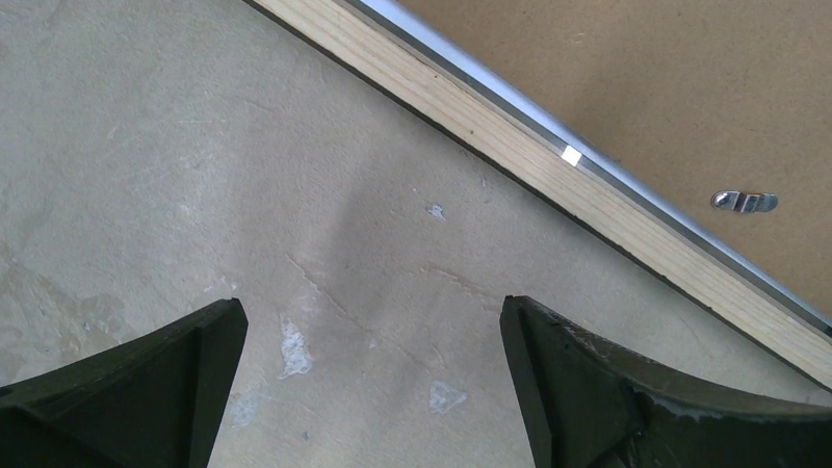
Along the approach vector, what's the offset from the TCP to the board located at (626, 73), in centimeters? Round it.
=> About 8 centimetres
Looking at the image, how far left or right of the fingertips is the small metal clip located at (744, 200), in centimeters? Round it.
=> Right by 15 centimetres
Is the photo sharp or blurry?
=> Mostly sharp.
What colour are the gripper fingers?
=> The gripper fingers are black.
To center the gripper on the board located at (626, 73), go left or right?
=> Right
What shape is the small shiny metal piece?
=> It is a narrow, elongated strip with rounded ends and a ridged middle.
